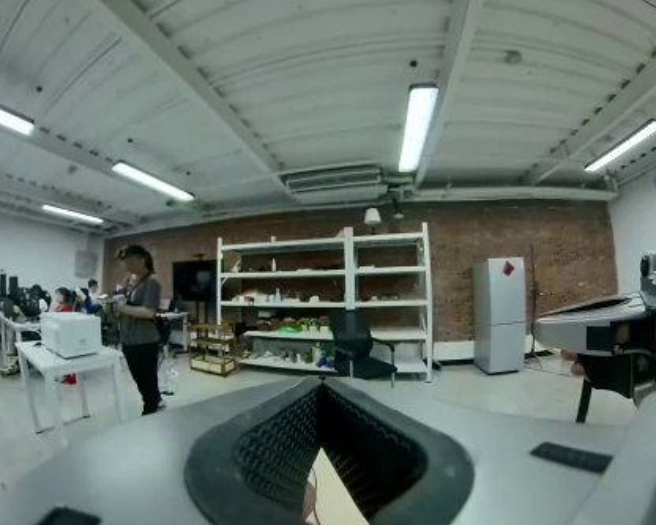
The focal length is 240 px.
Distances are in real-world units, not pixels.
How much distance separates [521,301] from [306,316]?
9.831 feet

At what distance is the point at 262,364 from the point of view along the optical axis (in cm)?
308.5

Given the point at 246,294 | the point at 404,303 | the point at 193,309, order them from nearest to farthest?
the point at 404,303, the point at 246,294, the point at 193,309

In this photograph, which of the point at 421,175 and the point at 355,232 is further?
the point at 355,232

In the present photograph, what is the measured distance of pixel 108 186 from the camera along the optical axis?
114.03 inches

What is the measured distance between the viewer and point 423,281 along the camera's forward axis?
123.73 inches

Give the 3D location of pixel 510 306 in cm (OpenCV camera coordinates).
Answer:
(233.9, 56.6, 263.2)

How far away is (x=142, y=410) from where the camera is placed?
175.1 centimetres

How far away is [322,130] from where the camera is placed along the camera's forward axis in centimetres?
233.4

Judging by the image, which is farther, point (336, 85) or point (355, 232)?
point (355, 232)

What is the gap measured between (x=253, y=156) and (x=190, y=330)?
2.87 meters

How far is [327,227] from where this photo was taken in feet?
12.38

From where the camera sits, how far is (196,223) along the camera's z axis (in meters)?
4.26

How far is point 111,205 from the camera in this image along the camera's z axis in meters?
3.66

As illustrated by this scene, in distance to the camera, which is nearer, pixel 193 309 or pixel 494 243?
pixel 494 243

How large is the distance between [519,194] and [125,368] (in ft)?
20.96

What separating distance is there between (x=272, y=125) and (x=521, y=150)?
10.305 ft

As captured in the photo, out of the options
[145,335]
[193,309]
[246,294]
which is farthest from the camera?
[193,309]

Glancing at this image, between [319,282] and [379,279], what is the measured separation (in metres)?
0.90

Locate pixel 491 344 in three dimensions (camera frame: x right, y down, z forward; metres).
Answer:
(2.086, 1.044, 2.637)

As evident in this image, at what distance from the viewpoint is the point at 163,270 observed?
169.13 inches

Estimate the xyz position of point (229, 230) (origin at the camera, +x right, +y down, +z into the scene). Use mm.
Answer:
(-1791, -578, 4109)

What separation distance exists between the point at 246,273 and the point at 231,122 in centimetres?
200.8
